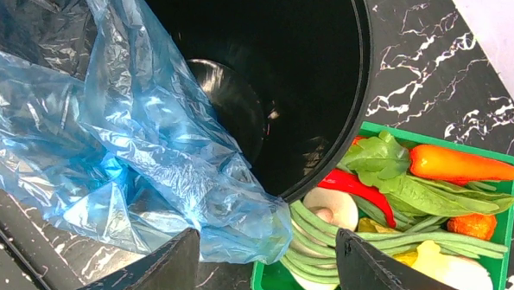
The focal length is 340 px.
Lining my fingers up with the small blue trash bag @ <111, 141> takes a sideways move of three inches left.
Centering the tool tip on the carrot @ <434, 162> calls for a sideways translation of nine inches right.
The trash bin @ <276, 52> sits fourteen inches from the camera.
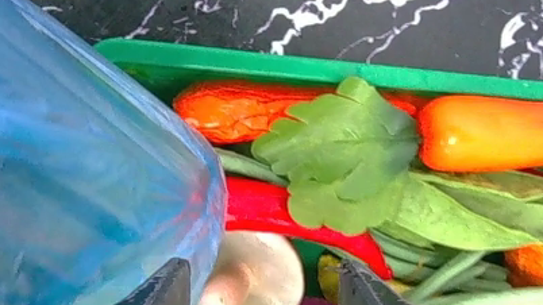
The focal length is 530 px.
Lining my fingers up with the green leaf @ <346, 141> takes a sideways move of two inches right.
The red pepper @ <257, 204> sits twelve inches from the camera.
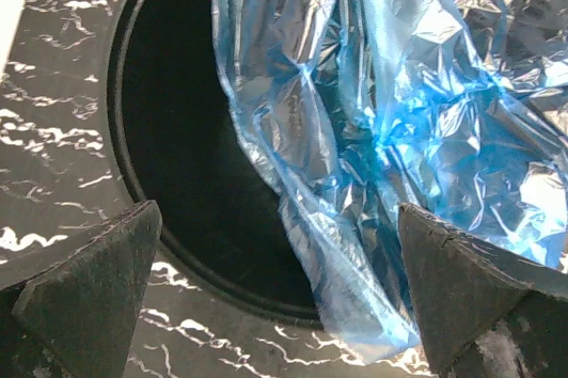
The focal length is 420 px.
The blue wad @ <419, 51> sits seven inches from the camera.
